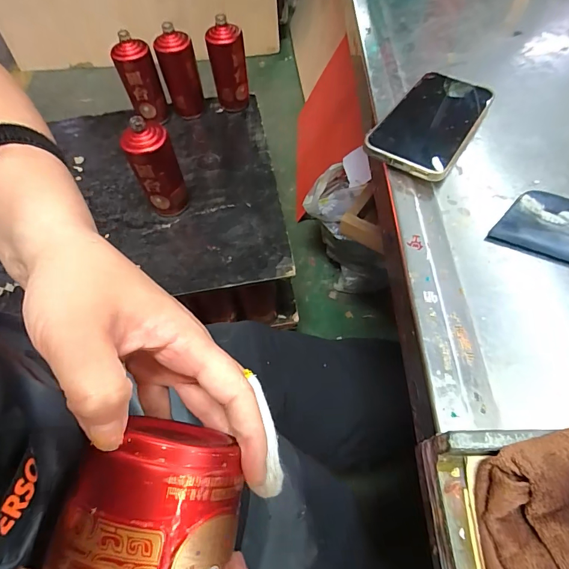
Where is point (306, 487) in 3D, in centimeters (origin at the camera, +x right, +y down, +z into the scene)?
(1.7, 15.9, 28.3)

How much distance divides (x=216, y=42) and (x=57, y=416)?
839 millimetres

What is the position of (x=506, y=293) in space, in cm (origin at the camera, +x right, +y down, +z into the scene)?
(16.1, 0.7, 27.0)

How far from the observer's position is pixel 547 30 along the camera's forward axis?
46.8cm

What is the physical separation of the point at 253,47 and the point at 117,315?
178.2 centimetres

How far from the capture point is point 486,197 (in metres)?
0.320

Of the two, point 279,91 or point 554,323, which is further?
point 279,91

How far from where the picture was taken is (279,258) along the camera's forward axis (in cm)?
71.4

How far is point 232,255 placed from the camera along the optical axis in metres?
0.725

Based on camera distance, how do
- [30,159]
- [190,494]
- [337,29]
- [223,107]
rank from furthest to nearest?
[337,29]
[223,107]
[30,159]
[190,494]

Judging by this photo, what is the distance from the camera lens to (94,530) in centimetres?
14.3

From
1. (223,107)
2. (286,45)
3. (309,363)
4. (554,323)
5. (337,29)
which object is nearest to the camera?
(554,323)

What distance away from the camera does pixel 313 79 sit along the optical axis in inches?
56.05

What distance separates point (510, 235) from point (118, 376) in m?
0.291

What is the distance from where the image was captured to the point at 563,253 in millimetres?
281

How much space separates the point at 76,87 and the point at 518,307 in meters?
2.037

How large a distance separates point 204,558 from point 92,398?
3.27 inches

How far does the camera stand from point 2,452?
0.164m

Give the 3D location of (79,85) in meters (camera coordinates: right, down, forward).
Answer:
(-0.914, -0.885, 1.718)

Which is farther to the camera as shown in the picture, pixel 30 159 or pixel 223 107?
pixel 223 107

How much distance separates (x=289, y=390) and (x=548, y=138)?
0.351 metres

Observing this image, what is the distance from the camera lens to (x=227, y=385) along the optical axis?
7.18 inches

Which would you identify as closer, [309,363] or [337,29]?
[309,363]
